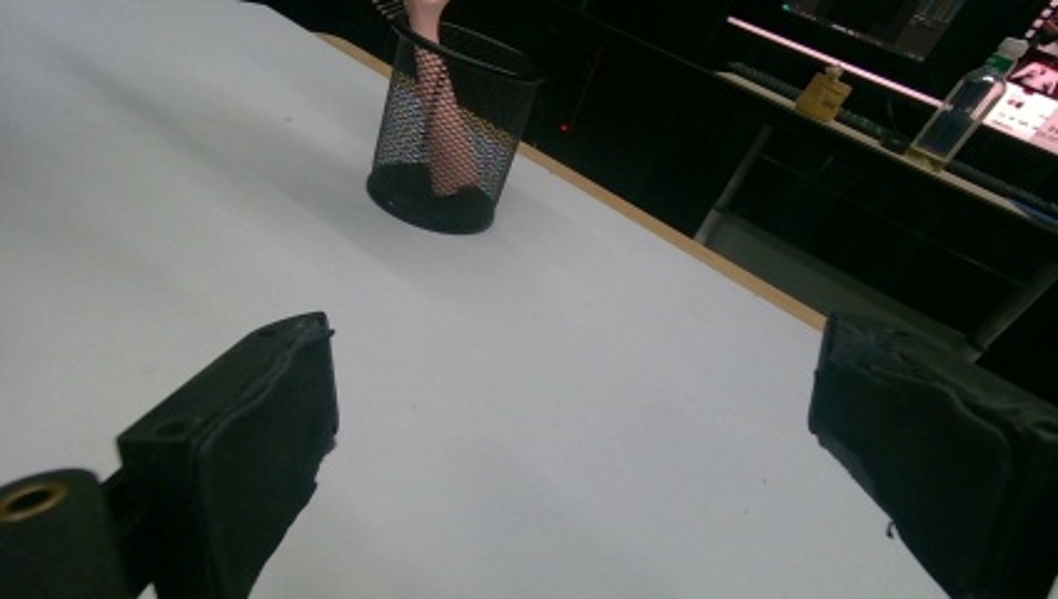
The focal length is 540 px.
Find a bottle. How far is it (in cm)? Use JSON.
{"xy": [974, 93], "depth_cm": 105.2}
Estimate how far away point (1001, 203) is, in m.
0.945
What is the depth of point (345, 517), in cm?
16.0
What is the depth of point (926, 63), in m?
1.322
